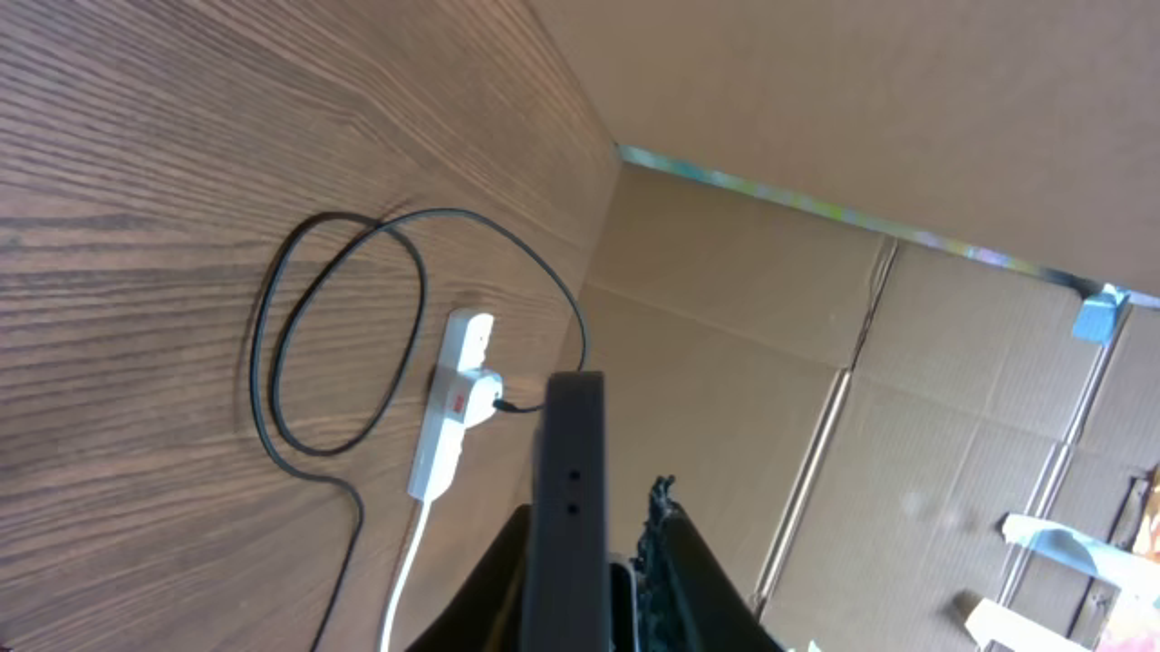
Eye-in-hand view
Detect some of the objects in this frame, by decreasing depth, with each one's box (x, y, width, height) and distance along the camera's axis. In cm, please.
cardboard box: [582, 167, 306, 429], 92.6 cm
cardboard box: [763, 246, 335, 406], 84.1 cm
white plug: [408, 310, 94, 192], 56.7 cm
cardboard box: [531, 0, 629, 293], 46.3 cm

